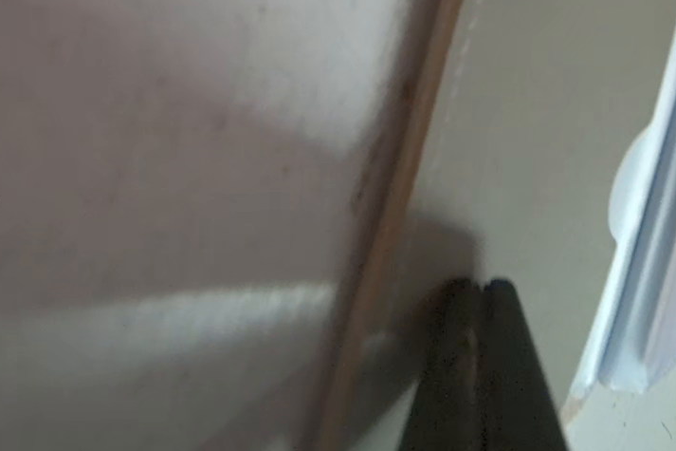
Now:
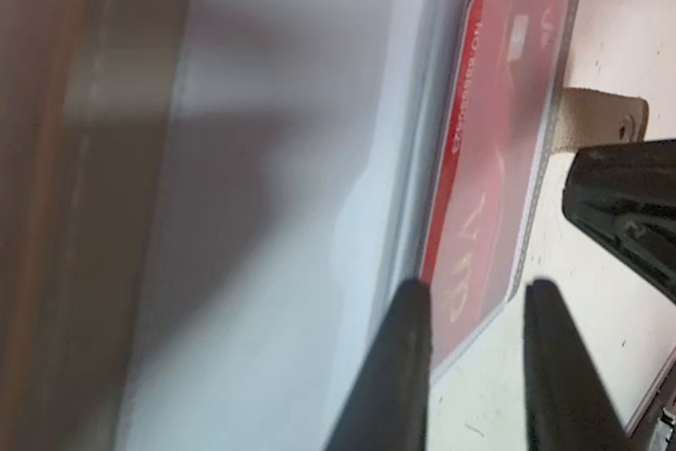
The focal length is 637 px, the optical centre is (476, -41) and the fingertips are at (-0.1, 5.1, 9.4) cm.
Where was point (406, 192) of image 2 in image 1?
[670, 161]
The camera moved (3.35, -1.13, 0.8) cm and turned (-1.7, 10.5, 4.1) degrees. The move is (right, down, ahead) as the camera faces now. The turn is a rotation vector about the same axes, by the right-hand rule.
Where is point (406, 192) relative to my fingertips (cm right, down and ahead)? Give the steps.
Match in image 1: (670, 161)
Lens distortion: small
Corrected for the turn = (670, 161) rotated by (1.7, -10.5, -4.1) degrees = (559, 123)
Parallax in x = 559 - 406 = 153 px
Pixels from centre = 559 - 476 = 83 px
Depth = (focal length * move right - pixels from centre * move ahead) / parallax = (637 * 3.35 - 83 * 0.8) / 153 = (2133.95 - 66.4) / 153 = 2067.55 / 153 = 13.5 cm
Right of the camera ≈ -1.5 cm
Down from the camera ≈ 4.6 cm
Offset = (right, down, depth) - fingertips = (-1.5, 4.6, 13.5) - (-0.1, 5.1, 9.4) = (-1.4, -0.5, 4.1) cm
Would the fingertips close on that exact spot? no
